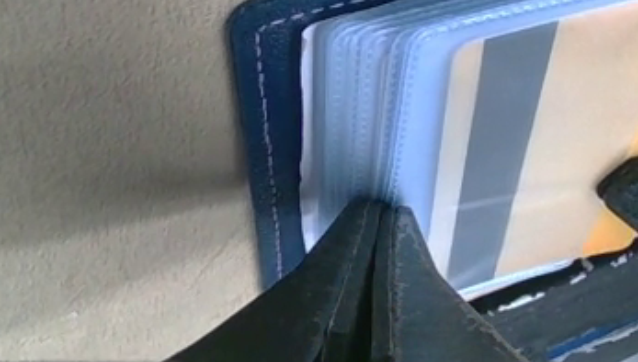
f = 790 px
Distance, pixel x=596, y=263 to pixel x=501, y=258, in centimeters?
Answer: 10.2 centimeters
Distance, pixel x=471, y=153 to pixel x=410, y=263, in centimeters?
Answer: 3.7 centimeters
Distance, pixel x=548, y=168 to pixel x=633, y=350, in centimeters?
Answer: 23.6 centimeters
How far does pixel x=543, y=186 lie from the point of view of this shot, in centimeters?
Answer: 15.8 centimeters
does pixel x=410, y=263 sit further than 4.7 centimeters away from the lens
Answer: yes
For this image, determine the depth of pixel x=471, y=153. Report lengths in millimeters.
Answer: 140 millimeters
